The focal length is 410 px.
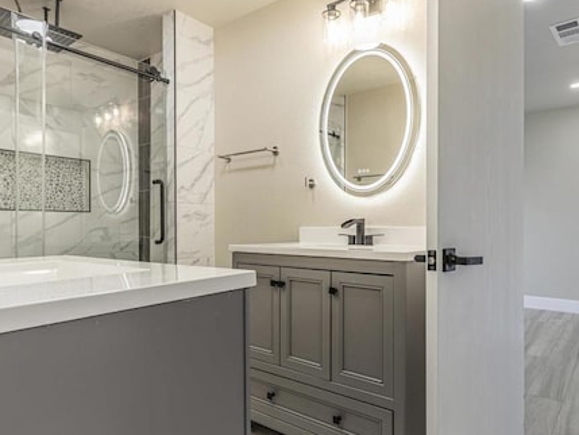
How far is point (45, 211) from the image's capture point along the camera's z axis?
282 centimetres

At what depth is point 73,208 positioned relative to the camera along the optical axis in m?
2.92

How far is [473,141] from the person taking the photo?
1331mm

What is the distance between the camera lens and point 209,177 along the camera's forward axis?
3.07 m

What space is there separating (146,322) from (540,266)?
545 centimetres

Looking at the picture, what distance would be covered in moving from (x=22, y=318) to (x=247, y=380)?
44cm

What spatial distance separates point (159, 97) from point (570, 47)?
3294 millimetres

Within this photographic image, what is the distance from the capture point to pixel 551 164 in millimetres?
4890

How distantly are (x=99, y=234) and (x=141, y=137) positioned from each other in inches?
30.5

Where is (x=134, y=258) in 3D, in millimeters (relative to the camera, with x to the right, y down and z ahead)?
(-1101, 303, 3058)

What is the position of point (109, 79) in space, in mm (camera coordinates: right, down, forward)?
(-1249, -965, 3092)

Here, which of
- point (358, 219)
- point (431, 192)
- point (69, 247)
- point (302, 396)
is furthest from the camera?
point (69, 247)

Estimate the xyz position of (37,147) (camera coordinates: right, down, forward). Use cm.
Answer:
(-163, -44, 288)

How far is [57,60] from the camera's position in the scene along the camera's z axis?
9.38 feet

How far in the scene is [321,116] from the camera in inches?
95.7

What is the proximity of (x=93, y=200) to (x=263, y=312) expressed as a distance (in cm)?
169

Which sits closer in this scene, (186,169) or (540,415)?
(540,415)

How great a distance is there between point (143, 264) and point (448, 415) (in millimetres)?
970

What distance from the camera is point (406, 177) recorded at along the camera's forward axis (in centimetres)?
204

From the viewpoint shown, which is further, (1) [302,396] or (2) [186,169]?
(2) [186,169]

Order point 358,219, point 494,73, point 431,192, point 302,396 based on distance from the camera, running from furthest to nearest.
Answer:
point 358,219 → point 302,396 → point 494,73 → point 431,192

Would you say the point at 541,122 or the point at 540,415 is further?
the point at 541,122

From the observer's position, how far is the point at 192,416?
725mm
